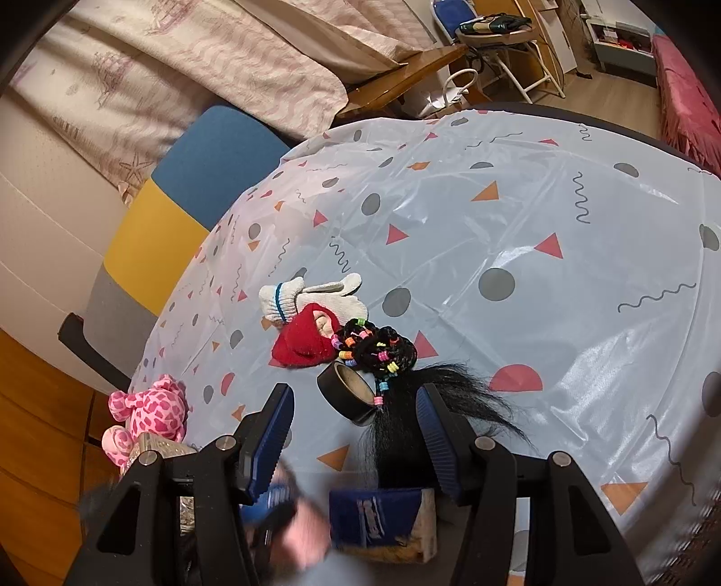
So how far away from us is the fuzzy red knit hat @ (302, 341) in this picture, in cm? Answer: 25.8 centimetres.
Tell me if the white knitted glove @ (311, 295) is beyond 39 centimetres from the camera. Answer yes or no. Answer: No.
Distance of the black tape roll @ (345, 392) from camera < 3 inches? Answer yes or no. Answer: No.
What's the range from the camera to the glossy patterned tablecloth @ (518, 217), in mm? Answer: 212 millimetres.
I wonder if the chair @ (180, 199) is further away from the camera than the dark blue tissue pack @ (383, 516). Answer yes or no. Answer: Yes.
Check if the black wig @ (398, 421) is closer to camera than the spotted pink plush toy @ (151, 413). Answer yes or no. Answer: Yes.
